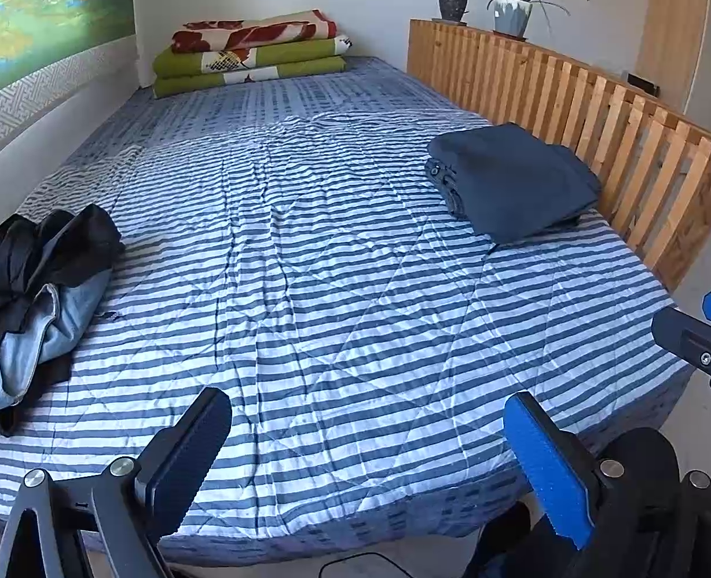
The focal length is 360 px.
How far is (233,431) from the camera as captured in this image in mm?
332

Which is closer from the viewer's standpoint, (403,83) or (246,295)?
(246,295)

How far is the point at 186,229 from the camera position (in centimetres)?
56.9

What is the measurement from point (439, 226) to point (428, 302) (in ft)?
0.564

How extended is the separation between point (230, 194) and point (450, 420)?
55.7cm

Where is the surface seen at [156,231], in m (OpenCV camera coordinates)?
(-0.360, -0.101, 0.569)

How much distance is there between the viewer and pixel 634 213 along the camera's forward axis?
0.586 meters

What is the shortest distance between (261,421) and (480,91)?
117.2 centimetres

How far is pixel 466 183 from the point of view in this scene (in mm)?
547

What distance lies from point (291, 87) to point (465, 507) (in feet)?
4.702

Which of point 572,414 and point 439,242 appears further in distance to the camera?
point 439,242

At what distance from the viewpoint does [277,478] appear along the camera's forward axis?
0.986ft

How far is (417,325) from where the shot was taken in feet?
1.419

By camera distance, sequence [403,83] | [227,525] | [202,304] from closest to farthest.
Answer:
[227,525], [202,304], [403,83]

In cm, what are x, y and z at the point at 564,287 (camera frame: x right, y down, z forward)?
(32.2, -0.1, 48.4)

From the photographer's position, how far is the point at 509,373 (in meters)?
0.382

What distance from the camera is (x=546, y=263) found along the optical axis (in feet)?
1.712

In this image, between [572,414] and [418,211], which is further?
[418,211]

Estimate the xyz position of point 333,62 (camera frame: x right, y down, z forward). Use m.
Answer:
(-0.107, -1.065, 1.445)

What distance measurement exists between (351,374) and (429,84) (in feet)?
4.897

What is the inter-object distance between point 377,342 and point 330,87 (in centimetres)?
118.0

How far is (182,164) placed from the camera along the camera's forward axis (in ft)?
2.485

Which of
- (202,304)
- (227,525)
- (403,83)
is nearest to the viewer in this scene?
(227,525)
